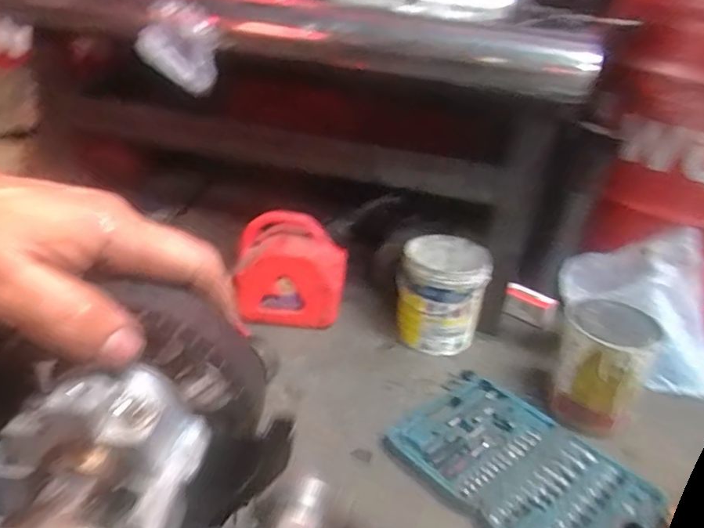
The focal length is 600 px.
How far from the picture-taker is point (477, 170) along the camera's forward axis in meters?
1.29

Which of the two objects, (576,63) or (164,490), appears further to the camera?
(576,63)

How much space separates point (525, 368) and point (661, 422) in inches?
10.95

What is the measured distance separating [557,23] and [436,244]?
0.50 m

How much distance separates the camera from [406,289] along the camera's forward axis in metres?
1.26

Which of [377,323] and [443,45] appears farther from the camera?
[377,323]

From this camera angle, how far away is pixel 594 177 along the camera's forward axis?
135.2 centimetres

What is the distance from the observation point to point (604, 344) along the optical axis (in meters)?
1.04

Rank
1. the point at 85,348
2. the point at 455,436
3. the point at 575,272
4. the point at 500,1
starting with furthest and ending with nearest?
the point at 575,272
the point at 500,1
the point at 455,436
the point at 85,348

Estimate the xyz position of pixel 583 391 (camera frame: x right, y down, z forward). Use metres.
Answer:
(0.425, 0.234, 1.095)

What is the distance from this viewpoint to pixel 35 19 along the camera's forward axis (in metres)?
1.38

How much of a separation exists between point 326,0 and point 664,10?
27.54 inches

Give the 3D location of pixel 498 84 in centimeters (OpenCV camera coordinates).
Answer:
(27.3, -33.5, 110.9)

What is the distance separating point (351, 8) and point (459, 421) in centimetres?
79.9

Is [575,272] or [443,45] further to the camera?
[575,272]

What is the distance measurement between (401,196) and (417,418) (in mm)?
467

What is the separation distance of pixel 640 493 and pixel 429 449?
34.7 cm

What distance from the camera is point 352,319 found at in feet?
4.67

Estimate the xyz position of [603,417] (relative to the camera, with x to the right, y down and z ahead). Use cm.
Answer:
(45.7, 27.9, 108.3)

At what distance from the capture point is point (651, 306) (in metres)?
1.24

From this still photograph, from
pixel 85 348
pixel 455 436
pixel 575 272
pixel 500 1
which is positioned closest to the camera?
pixel 85 348

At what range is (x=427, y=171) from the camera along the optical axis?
1.30 m

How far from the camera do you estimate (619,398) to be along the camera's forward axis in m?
1.06
